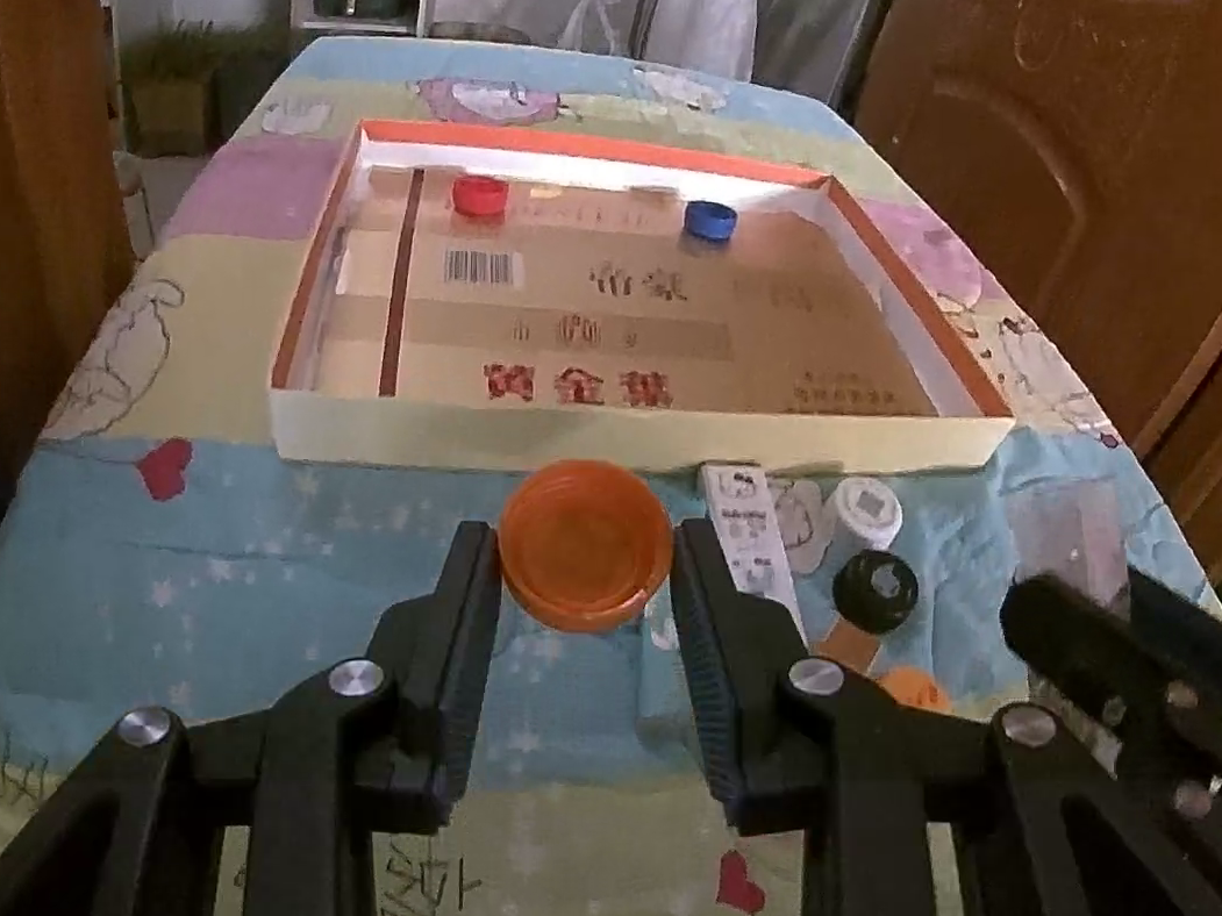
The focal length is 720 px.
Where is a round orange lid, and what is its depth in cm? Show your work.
Location: (586, 557)
Opposite edges: (584, 460), (584, 634)
Apparent size = 634 - 460 = 174 px
Physical size ~ 3.0 cm
Distance from the camera = focal length * physical size / apparent size = 720 * 3.0 / 174 = 12.4 cm
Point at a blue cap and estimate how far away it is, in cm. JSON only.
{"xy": [710, 222], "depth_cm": 38.9}
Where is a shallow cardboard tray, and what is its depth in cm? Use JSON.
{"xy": [633, 446], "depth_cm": 24.6}
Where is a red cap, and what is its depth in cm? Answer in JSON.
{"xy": [478, 197], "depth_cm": 36.5}
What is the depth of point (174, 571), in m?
0.19
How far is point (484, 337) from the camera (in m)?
0.30
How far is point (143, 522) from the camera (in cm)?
19.5
